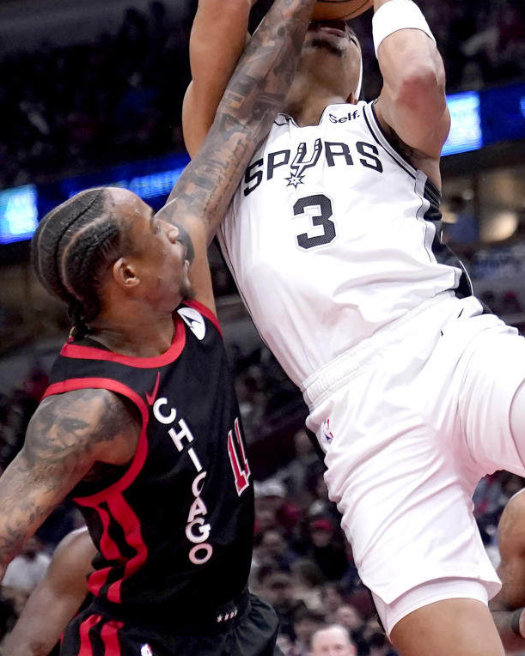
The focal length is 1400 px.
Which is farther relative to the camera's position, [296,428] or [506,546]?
[296,428]

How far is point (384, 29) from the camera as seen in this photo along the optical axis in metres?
3.99

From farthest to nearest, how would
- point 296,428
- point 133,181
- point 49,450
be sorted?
point 133,181 → point 296,428 → point 49,450

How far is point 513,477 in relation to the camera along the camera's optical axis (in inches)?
489

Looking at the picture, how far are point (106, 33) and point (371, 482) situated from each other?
1981cm

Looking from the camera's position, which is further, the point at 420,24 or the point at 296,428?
the point at 296,428

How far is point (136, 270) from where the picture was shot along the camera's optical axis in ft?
11.9

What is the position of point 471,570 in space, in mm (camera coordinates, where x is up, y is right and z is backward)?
(-628, 540, -3638)

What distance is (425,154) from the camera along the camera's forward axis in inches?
162

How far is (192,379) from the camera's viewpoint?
3761mm

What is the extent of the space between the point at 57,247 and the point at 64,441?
53cm

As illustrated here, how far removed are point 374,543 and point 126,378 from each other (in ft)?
2.60

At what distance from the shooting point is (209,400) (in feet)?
12.3

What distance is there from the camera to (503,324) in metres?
3.88

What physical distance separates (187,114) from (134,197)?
36.1 inches

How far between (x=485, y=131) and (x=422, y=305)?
14784 millimetres

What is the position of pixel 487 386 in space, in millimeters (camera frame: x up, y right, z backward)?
(-149, 572, -3565)

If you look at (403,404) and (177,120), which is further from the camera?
(177,120)

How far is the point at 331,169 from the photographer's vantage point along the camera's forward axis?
4.03 m

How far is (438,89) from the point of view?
392 centimetres

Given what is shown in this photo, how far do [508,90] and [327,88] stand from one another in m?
14.2

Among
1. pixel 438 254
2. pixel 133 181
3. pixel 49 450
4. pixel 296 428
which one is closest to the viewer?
pixel 49 450

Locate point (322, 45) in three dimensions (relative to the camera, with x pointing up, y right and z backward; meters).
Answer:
(0.90, 0.19, -4.46)
